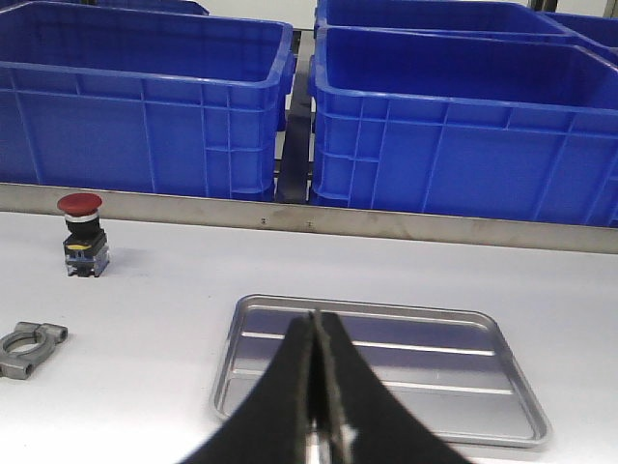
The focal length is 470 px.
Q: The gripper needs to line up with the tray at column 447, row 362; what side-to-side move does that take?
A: right 0.111 m
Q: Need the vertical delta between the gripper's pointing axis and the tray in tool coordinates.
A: down 0.176 m
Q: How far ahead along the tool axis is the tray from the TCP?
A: approximately 0.230 m
